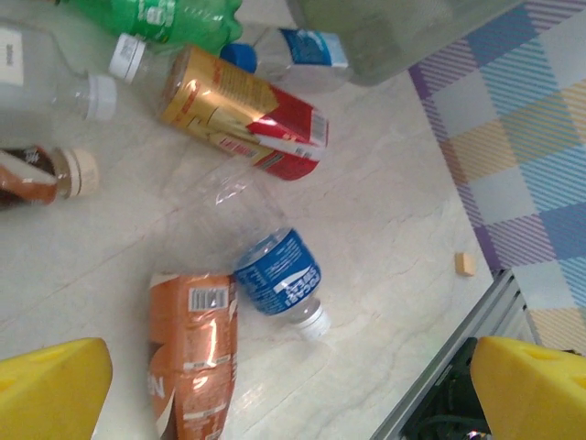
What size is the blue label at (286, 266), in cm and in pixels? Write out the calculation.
Physical size ~ 5.8 cm
Edges: (248, 294), (309, 251)
Apparent size = sqrt((309 - 248)**2 + (294 - 251)**2) = 75 px
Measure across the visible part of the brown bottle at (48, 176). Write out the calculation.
Physical size ~ 3.1 cm
Edges: (46, 151), (50, 202)
Apparent size = sqrt((50 - 46)**2 + (202 - 151)**2) = 51 px
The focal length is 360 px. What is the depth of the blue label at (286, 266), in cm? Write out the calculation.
Depth = focal length * physical size / apparent size = 360 * 5.8 / 75 = 27.8 cm
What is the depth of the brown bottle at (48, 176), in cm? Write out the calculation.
Depth = focal length * physical size / apparent size = 360 * 3.1 / 51 = 21.9 cm
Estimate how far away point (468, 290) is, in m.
0.55
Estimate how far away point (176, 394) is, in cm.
21.6
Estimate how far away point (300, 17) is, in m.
0.44
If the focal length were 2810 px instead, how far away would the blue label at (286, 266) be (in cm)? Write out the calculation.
Depth = focal length * physical size / apparent size = 2810 * 5.8 / 75 = 217.3 cm
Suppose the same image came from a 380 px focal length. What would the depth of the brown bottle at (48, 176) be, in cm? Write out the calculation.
Depth = focal length * physical size / apparent size = 380 * 3.1 / 51 = 23.1 cm
